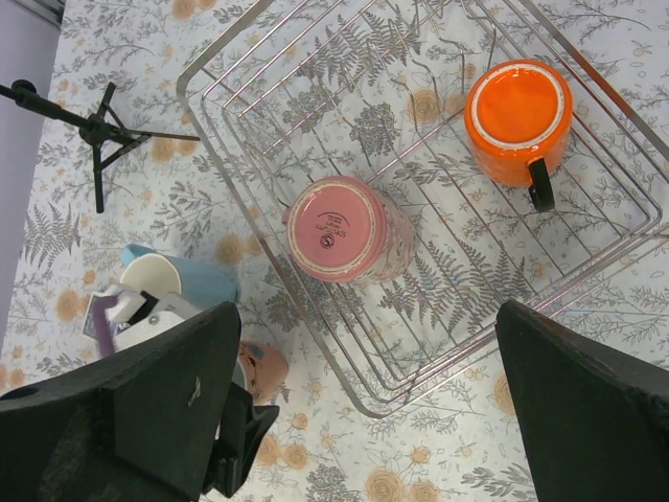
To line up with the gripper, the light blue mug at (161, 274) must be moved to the right in this image.
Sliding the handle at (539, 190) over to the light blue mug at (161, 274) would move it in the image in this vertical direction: down.
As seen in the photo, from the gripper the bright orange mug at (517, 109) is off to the right.
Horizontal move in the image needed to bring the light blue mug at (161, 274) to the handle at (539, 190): right.
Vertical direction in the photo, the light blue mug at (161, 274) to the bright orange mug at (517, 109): up.
